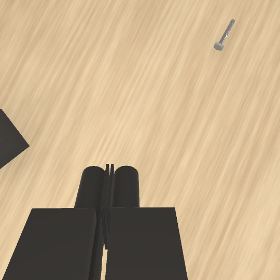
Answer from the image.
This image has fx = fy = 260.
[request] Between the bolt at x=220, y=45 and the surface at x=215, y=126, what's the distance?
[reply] The segment joining the bolt at x=220, y=45 and the surface at x=215, y=126 has a length of 6.1 centimeters.
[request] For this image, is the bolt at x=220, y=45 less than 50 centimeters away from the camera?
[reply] Yes
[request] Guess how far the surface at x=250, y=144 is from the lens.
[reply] The surface at x=250, y=144 lies at roughly 20.1 centimeters from the camera.
